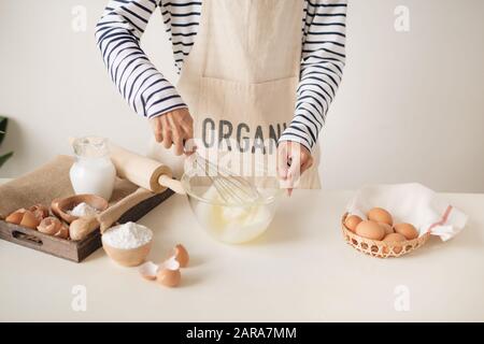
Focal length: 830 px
Prompt: I'm curious how wide the glass mixing bowl is. Reply in plain English.
Response: Probably around 0.21 metres.

Prompt: Length of the straight line joining the metal whisk at [228, 183] and the white cloth napkin at [411, 208]? Reply in plain English.
Response: Approximately 0.49 metres.

Prompt: Determine whether the metal whisk is wider than 0.11 metres. True or false?
Response: False

Prompt: What's the span of the wicker basket along its longest direction? Reply in plain English.
Response: It's 0.19 metres long.

